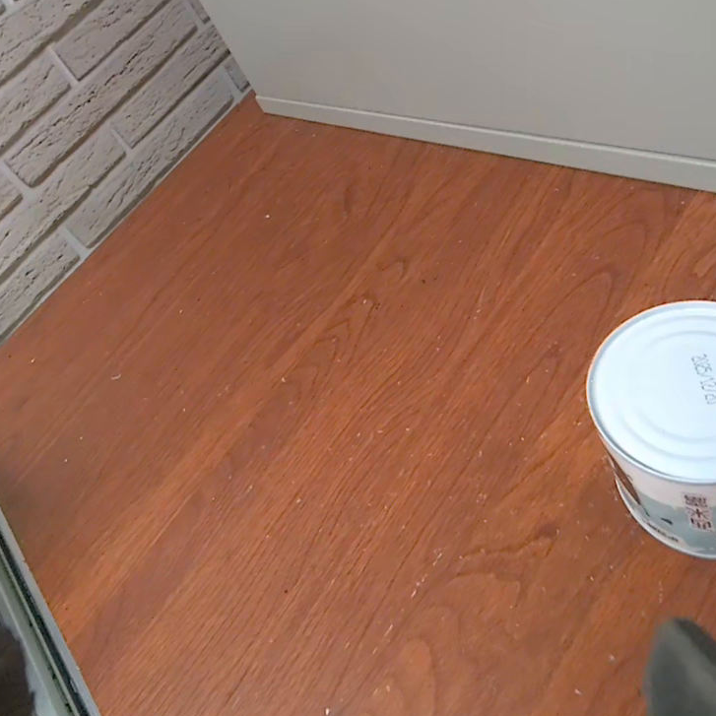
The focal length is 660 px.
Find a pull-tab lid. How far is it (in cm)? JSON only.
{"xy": [699, 387], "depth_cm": 25.0}
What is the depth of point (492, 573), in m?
0.30
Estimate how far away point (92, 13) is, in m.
0.71
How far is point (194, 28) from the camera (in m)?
0.79
